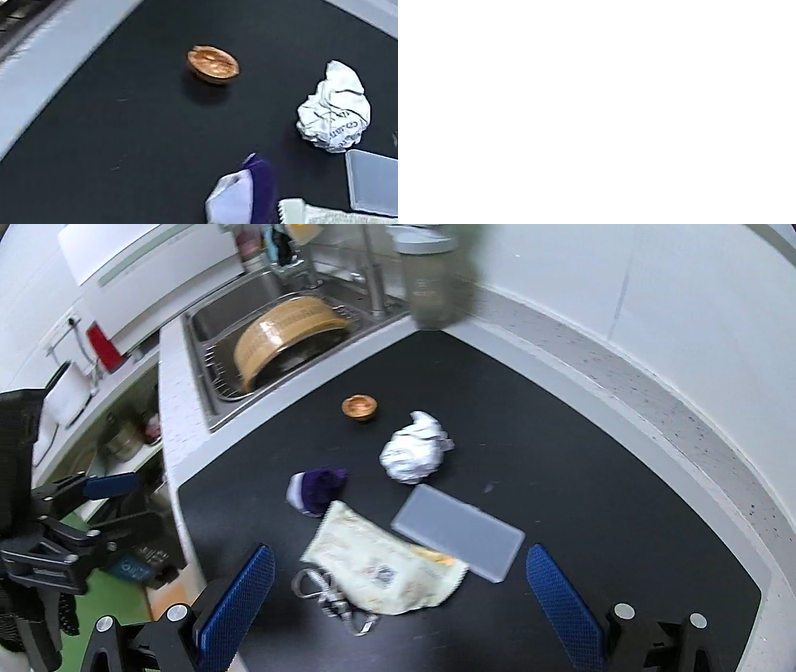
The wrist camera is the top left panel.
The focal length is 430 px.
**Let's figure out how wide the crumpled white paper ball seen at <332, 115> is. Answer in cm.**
4.6

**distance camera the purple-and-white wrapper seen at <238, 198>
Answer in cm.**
24.4

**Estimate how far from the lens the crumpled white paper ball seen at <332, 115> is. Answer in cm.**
28.5

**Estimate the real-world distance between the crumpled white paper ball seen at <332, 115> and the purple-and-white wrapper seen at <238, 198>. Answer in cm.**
9.8

